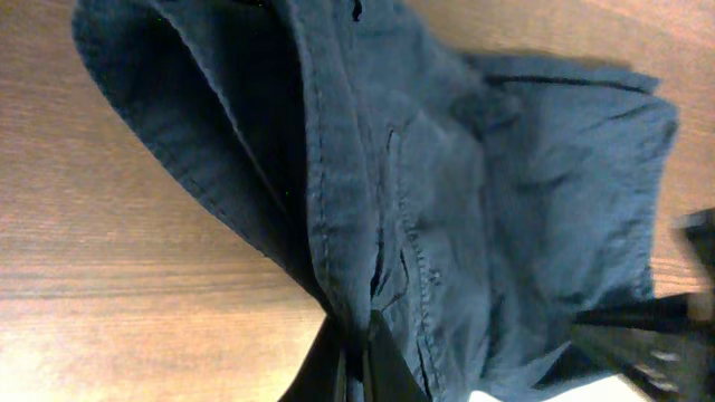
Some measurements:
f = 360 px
pixel column 104, row 115 depth	21 cm
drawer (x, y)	not visible
